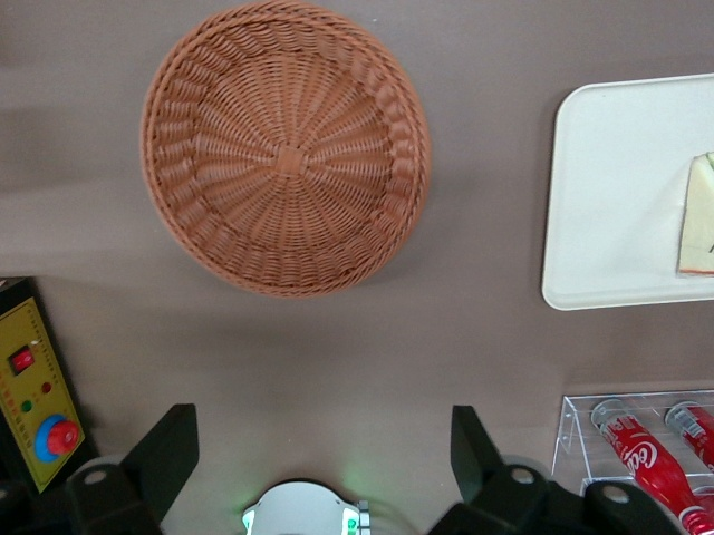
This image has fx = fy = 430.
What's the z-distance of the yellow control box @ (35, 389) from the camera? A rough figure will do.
Looks like 0.54 metres.
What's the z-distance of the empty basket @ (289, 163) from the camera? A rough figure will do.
Looks like 0.48 metres.
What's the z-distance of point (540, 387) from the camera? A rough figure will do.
Looks like 0.61 metres.
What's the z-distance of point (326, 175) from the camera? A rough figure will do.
Looks like 0.48 metres.
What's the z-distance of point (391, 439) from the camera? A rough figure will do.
Looks like 0.65 metres.
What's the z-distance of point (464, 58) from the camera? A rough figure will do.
Looks like 0.45 metres.
